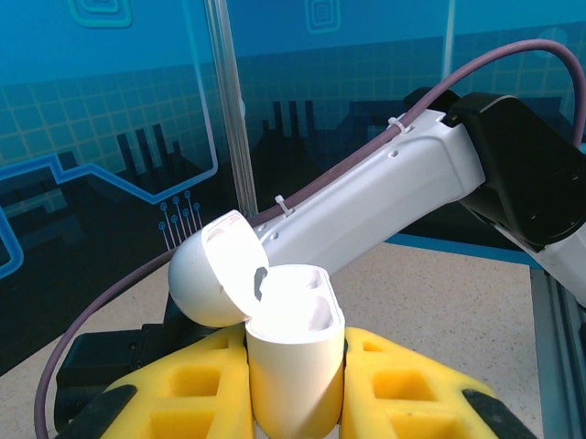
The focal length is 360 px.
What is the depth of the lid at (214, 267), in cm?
7.9
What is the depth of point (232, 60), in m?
0.850
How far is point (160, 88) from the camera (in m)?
0.736
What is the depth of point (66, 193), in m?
0.598
